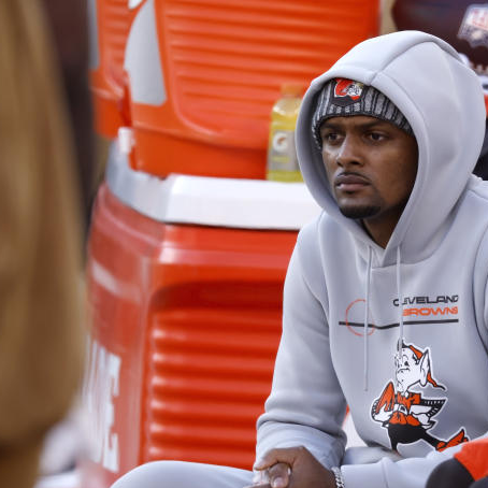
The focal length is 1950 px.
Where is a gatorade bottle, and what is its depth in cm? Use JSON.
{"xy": [284, 137], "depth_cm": 394.8}
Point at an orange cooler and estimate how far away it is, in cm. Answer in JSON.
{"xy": [217, 333], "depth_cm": 386.4}
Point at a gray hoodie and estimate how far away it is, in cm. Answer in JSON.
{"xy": [425, 298], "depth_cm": 331.1}
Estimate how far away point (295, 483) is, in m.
3.24
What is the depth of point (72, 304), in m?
2.43
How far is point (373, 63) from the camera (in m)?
3.37
